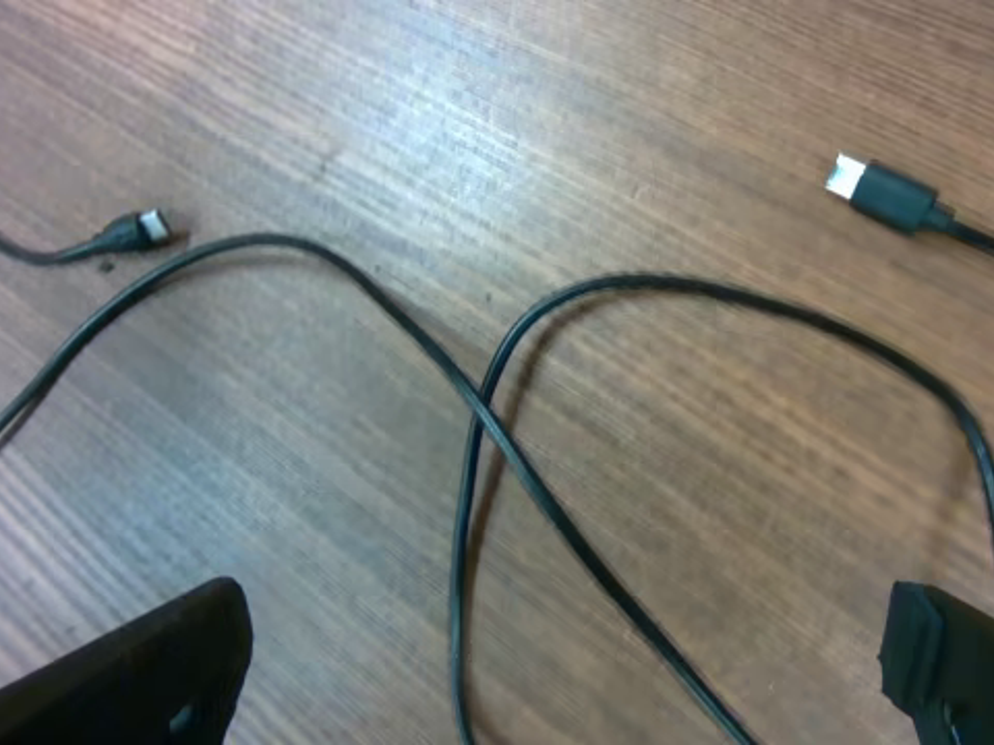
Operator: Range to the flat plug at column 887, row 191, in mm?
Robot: 145 millimetres.
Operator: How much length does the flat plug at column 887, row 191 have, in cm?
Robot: 2.8 centimetres.
